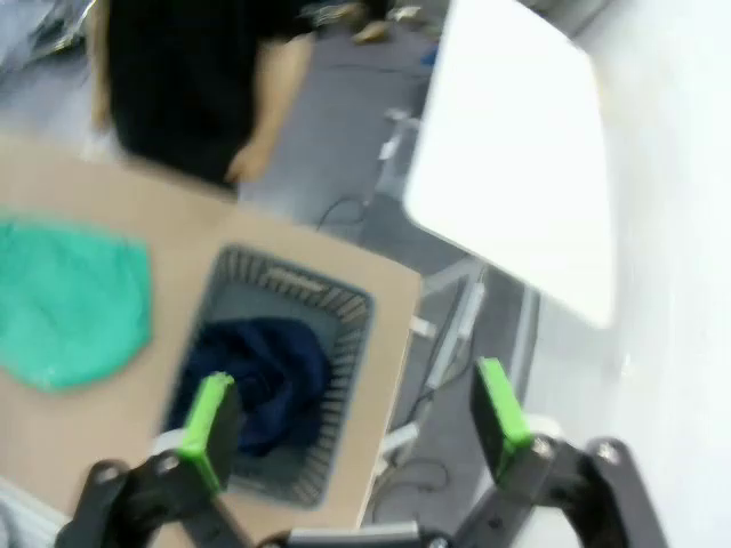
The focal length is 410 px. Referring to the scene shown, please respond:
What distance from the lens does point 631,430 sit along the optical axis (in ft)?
3.84

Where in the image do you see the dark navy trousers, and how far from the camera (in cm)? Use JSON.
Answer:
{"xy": [257, 378], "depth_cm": 46.4}

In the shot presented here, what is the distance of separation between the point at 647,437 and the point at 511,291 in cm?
100.4

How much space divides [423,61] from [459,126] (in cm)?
156.0

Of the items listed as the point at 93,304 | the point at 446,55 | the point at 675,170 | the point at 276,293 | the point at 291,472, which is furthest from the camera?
the point at 675,170

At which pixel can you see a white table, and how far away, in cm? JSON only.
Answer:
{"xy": [514, 150], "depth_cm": 94.2}

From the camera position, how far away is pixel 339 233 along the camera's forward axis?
170.7 cm

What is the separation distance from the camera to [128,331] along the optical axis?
20.87 inches

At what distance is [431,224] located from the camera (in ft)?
2.58

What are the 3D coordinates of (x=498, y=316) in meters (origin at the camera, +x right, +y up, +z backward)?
(0.623, -0.145, -1.884)

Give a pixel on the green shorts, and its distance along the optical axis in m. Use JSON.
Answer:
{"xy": [69, 301], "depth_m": 0.496}

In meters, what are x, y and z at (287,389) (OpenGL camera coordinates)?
(-0.089, -0.118, -0.460)

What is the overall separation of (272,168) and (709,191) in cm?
175.7

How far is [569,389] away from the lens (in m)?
1.55

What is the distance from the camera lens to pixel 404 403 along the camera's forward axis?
5.332ft

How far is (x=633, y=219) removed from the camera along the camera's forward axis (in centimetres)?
153.4

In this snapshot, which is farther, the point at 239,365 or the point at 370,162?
the point at 370,162

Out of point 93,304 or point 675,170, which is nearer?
point 93,304

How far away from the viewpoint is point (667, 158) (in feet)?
4.59

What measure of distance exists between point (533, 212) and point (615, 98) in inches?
63.86
